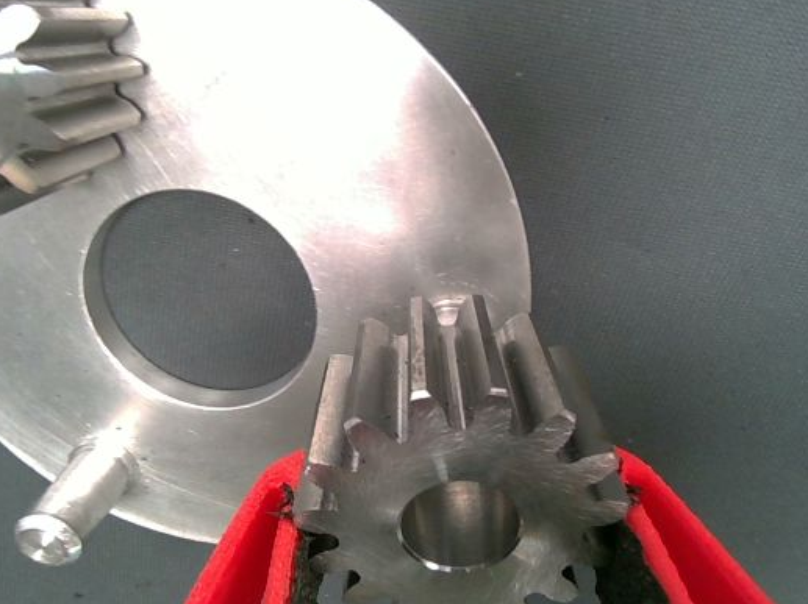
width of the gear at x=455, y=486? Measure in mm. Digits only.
34
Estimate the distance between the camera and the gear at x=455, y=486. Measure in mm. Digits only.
77
